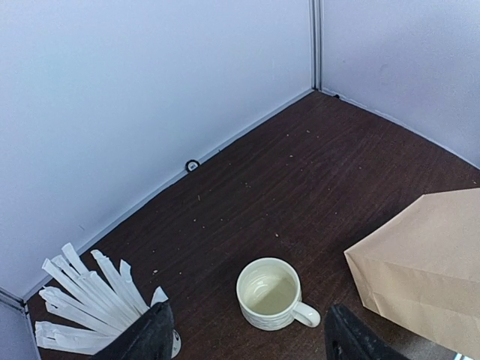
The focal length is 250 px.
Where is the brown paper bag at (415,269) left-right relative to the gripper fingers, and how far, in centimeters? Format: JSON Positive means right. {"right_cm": 18.8}
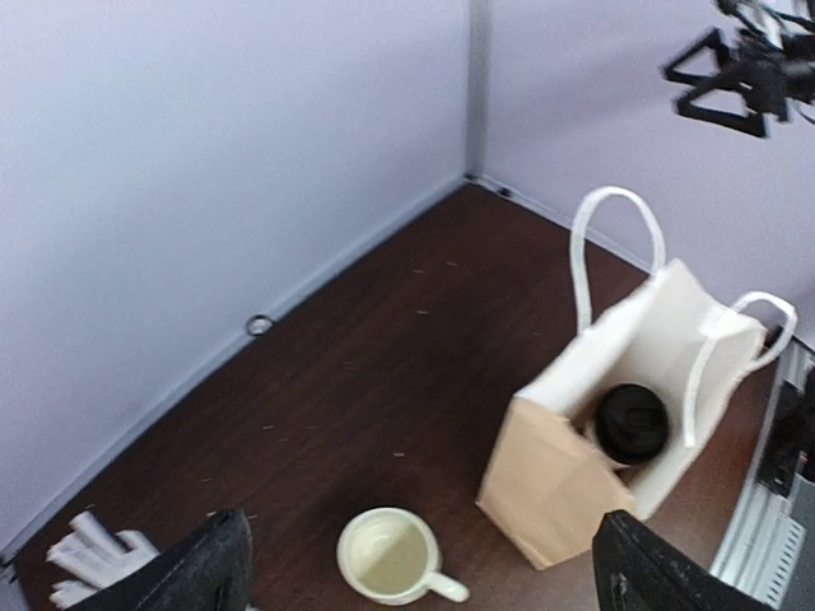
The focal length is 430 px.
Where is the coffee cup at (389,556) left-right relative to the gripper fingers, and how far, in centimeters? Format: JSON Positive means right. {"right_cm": -3.6}
